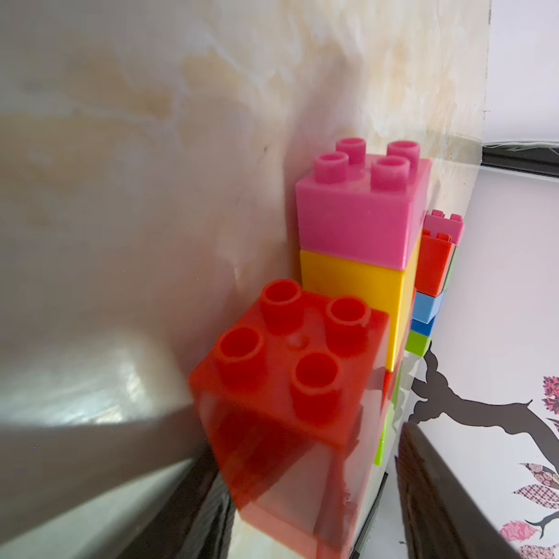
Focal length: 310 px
Query: The pink brick at (x=362, y=194), relative to the gripper: left side or right side?
Result: right
Query: sideways and vertical correction to aim the gripper at the yellow brick at (x=333, y=276)? Use centimetres.
Result: right by 0.6 cm, up by 4.2 cm
Query: The yellow brick at (x=333, y=276) — depth? Use centimetres.
Result: ~9.8 cm
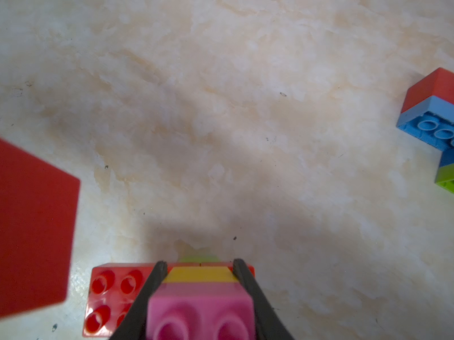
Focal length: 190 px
Query: The pink lego brick at (x=206, y=310) — depth? Use centimetres.
Result: ~5.5 cm
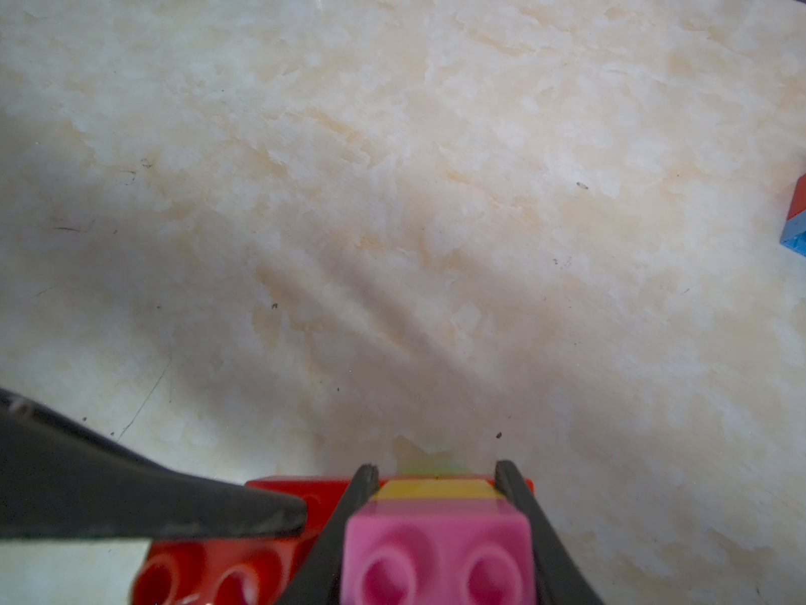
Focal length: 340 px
Query: The pink studded plastic brick at (x=425, y=551) — depth? Use centimetres.
Result: ~5.5 cm
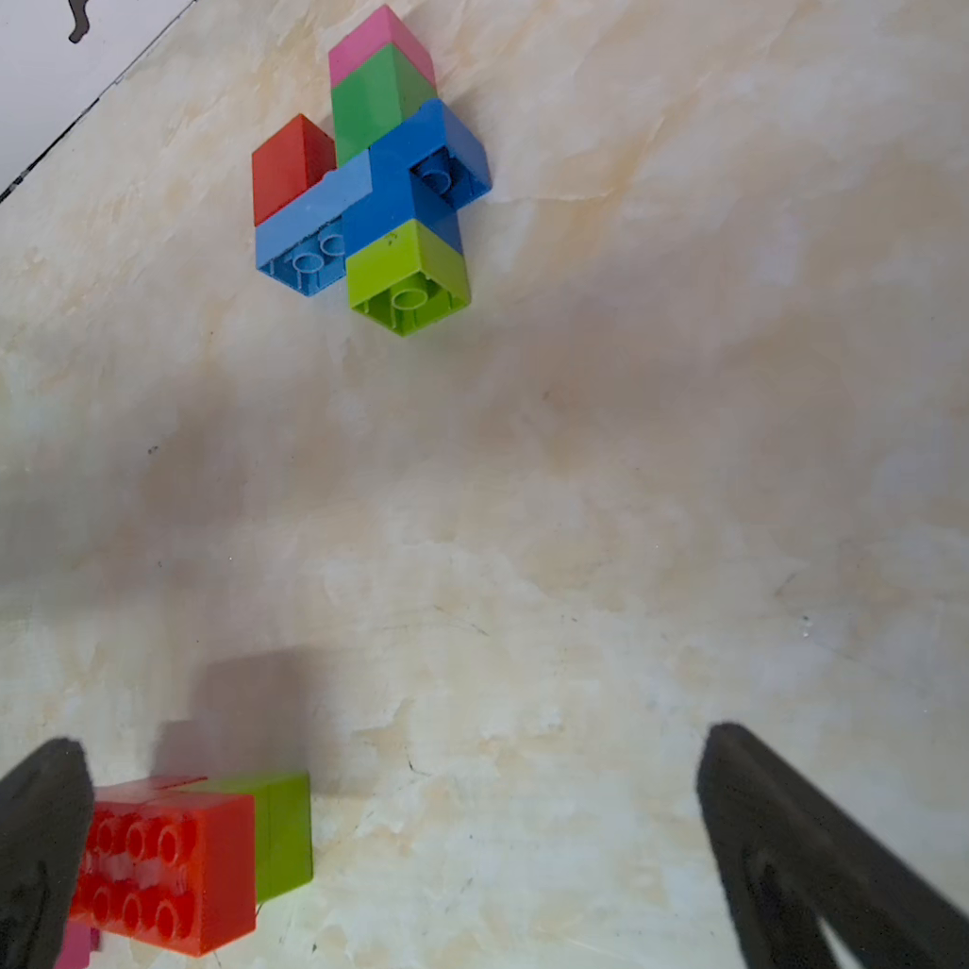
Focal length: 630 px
Query: The pink brick at (x=383, y=31) — depth? Use centimetres.
Result: ~24.7 cm
